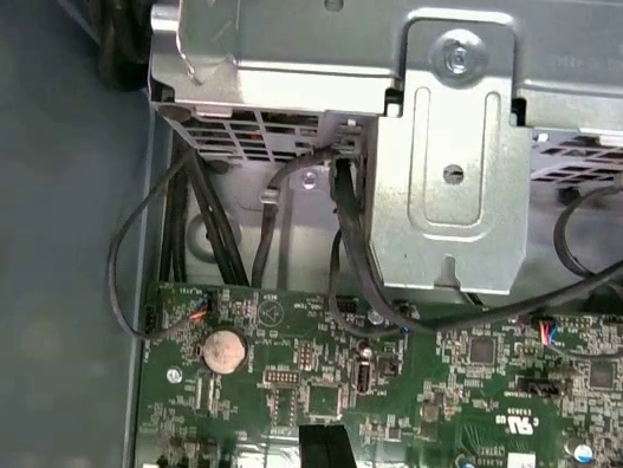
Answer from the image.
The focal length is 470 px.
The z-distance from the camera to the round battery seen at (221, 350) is 216 mm.
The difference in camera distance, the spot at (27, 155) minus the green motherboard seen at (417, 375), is -100 mm.
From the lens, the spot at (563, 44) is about 149 mm away.
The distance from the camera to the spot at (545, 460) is 222 mm.
